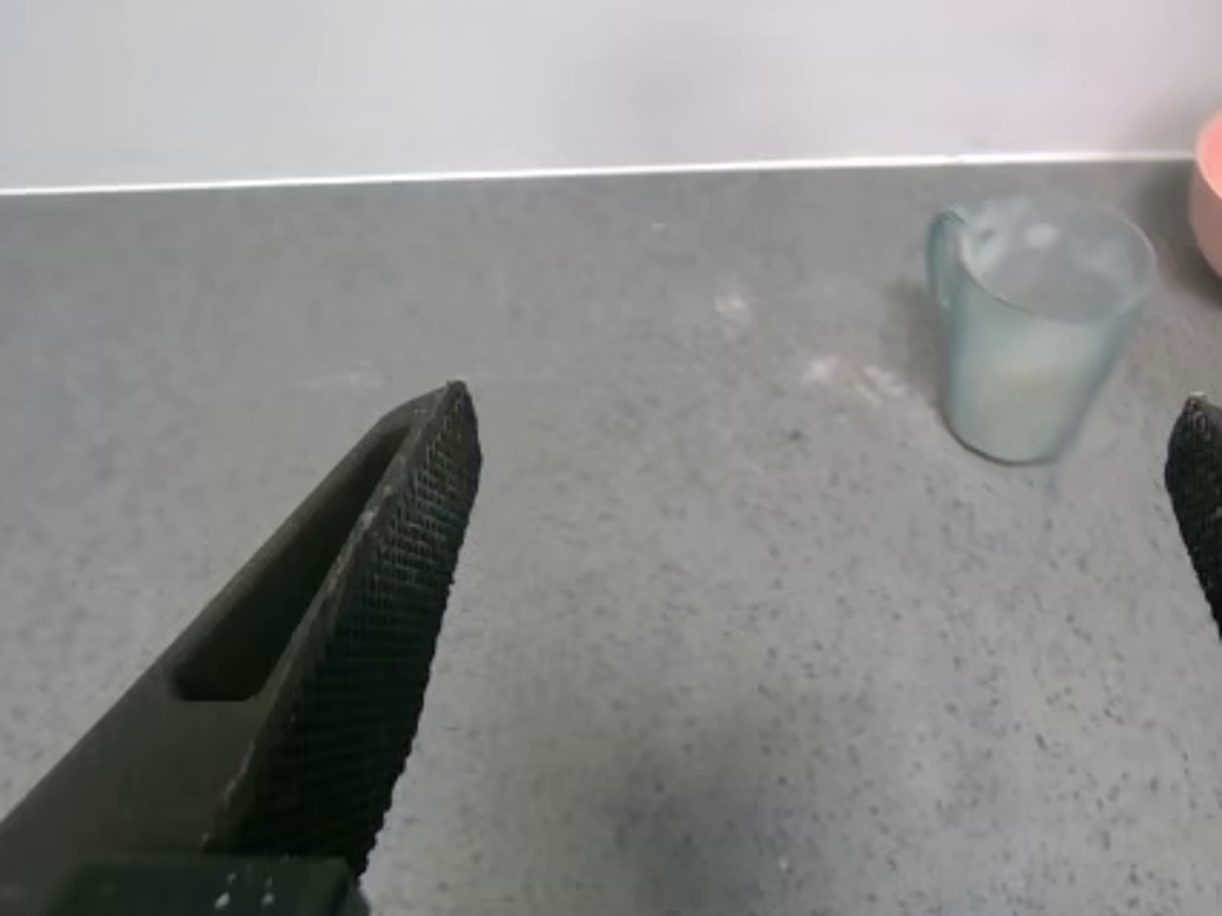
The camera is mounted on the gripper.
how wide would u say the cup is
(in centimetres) 8.2 centimeters, roughly.
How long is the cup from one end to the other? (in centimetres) Estimated 12.7 centimeters.
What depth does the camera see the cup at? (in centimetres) 38.8 centimeters.
